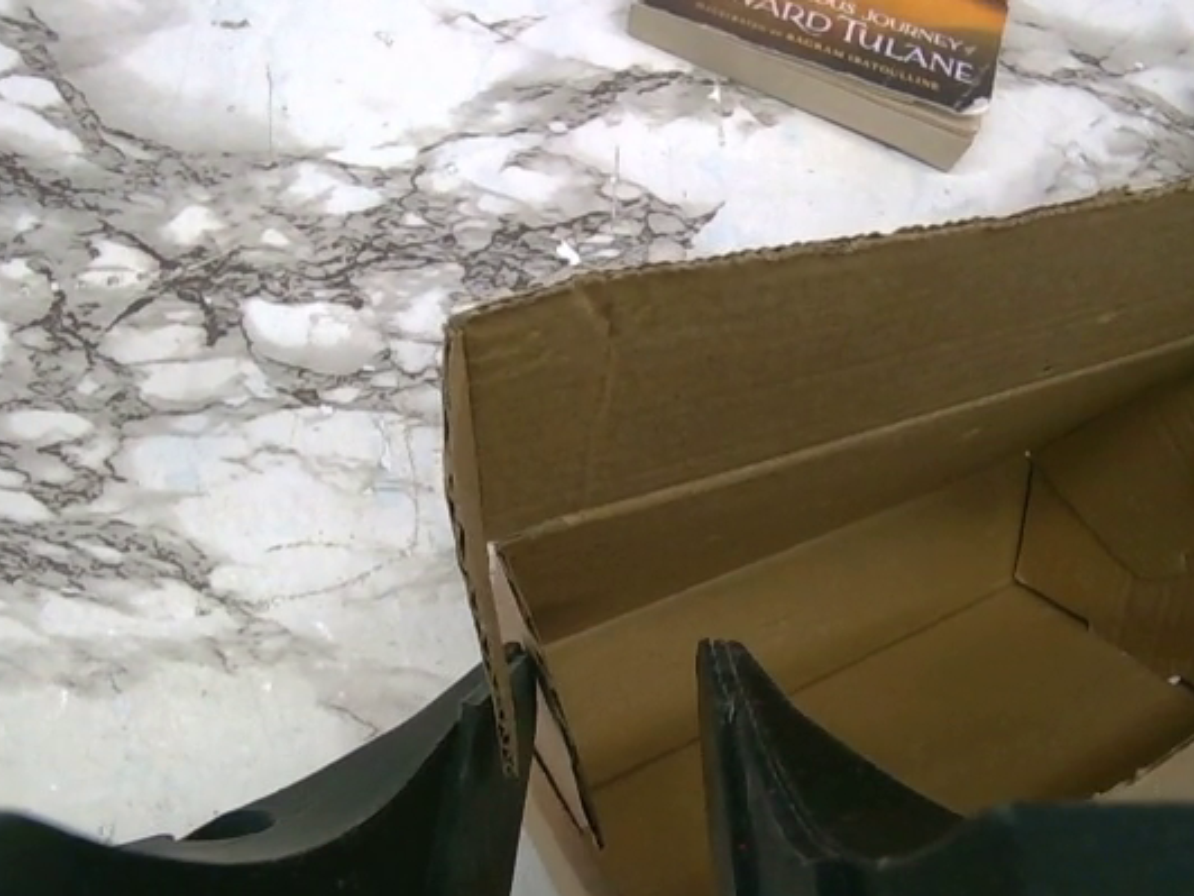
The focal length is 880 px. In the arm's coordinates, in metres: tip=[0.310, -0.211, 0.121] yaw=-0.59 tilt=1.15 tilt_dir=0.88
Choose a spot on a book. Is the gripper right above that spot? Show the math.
Book: at (898, 72)
Spot straight below the gripper: (560, 703)
Gap right in the picture ≈ 0.112 m
Gap up in the picture ≈ 0.215 m
Picture right, in the arm's axes = (cos(yaw), sin(yaw)) = (cos(-0.59), sin(-0.59)) = (0.831, -0.556)
Picture up, in the arm's axes = (-sin(yaw), cos(yaw)) = (0.556, 0.831)
Move = gap right × picture right + gap up × picture up = 0.112 × (0.831, -0.556) + 0.215 × (0.556, 0.831) = (0.213, 0.116) m
Target = tip + move = (0.310, -0.211) + (0.213, 0.116) = (0.523, -0.095) m
Distance to move = √(0.213² + 0.116²) = 0.243 m
Lined up (within 0.02 m)? 0.243 ≥ 0.02, so no
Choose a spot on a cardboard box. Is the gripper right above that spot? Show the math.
Cardboard box: at (1062, 560)
Spot straight below the gripper: (560, 703)
Gap right in the picture ≈ 0.145 m
Gap up in the picture ≈ 0.042 m
Picture right, in the arm's axes = (cos(yaw), sin(yaw)) = (cos(-0.59), sin(-0.59)) = (0.831, -0.556)
Picture up, in the arm's axes = (-sin(yaw), cos(yaw)) = (0.556, 0.831)
Move = gap right × picture right + gap up × picture up = 0.145 × (0.831, -0.556) + 0.042 × (0.556, 0.831) = (0.144, -0.046) m
Target = tip + move = (0.310, -0.211) + (0.144, -0.046) = (0.454, -0.257) m
Distance to move = √(0.144² + (-0.046)²) = 0.151 m
Lined up (within 0.02 m)? 0.151 ≥ 0.02, so no
